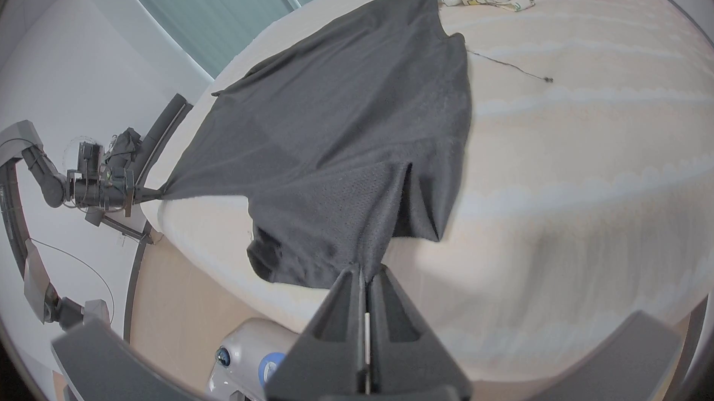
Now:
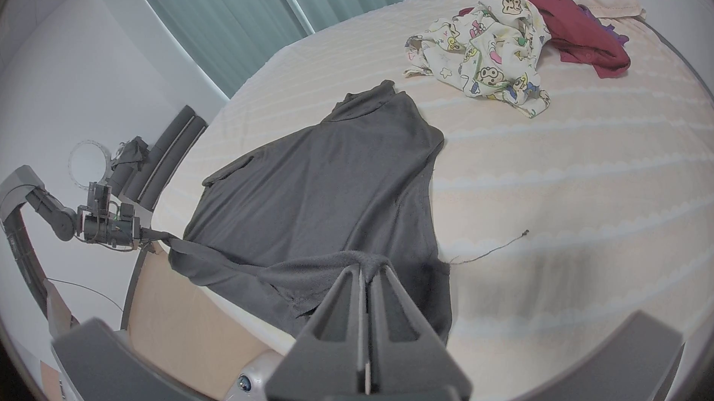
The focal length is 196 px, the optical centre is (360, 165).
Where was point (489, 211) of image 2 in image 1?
[486, 75]
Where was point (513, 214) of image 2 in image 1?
[516, 74]
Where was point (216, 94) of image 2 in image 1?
[206, 80]
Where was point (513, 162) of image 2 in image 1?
[504, 38]
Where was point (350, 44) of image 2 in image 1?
[334, 2]
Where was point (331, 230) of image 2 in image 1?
[299, 128]
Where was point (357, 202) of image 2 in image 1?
[330, 96]
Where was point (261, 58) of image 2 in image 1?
[249, 39]
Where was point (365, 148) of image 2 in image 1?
[341, 56]
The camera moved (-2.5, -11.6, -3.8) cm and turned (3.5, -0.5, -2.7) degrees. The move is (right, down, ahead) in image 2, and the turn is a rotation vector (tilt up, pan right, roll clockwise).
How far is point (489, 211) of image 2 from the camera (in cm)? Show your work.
Match in image 1: (486, 75)
Lens distortion: too large to triangulate
Estimated depth ≈ 18.8 cm
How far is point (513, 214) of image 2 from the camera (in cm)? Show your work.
Match in image 1: (516, 74)
Lens distortion: too large to triangulate
Estimated depth ≈ 17.4 cm
